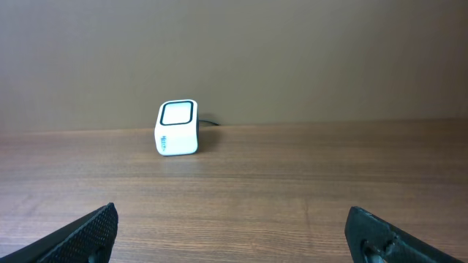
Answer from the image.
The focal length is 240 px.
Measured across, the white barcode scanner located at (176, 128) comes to 3.6 in.
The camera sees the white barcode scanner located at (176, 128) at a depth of 19.8 in.
